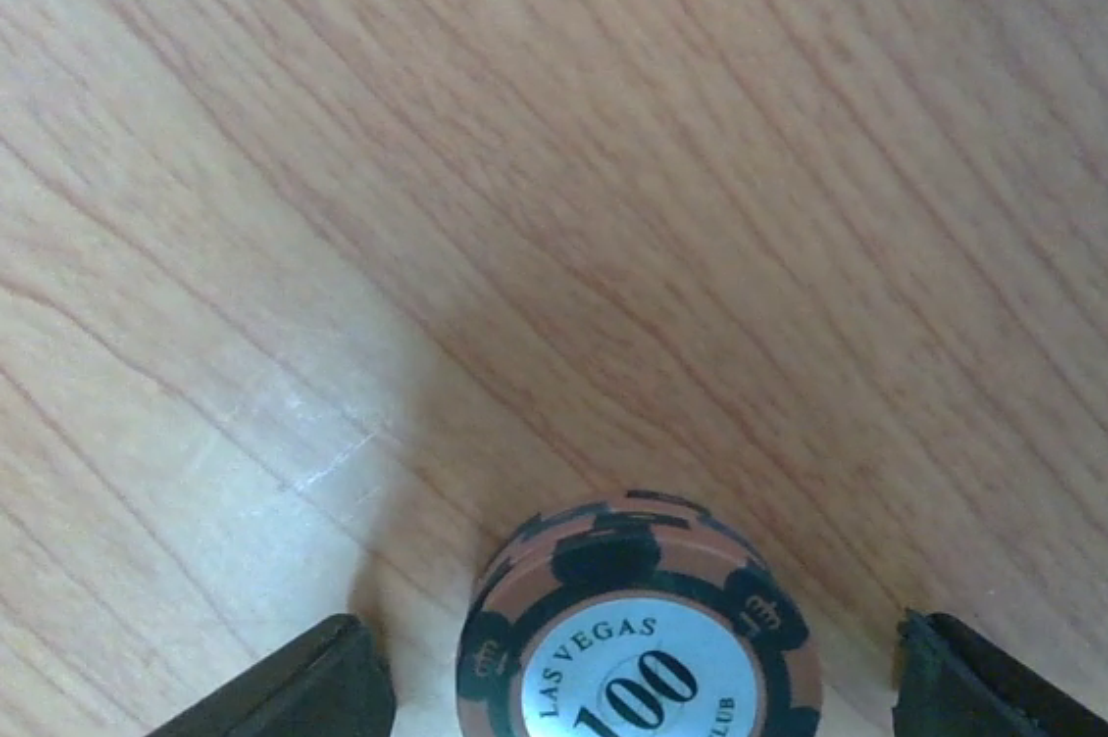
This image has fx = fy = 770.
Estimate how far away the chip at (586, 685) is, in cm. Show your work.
Actual size ≈ 3.9 cm
Edges: (459, 719), (804, 627)
Size in pixels = √((804 − 459)² + (719 − 627)²) = 357 px
Depth = focal length × actual size ÷ size in pixels = 770 × 3.9 ÷ 357 = 8.4 cm
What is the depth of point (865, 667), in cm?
9.7
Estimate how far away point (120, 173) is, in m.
0.083
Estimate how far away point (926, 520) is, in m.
0.092
